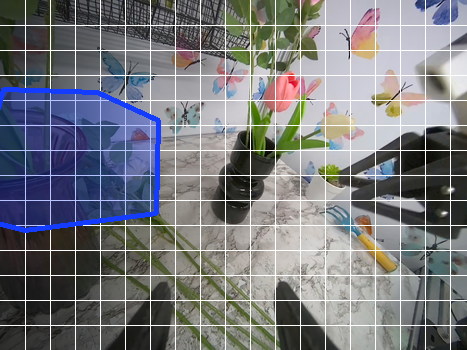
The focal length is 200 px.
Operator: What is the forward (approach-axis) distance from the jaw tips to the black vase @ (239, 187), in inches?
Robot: About 11.4 inches.
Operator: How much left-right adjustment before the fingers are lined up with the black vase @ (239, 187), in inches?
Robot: Right 1.7 inches.
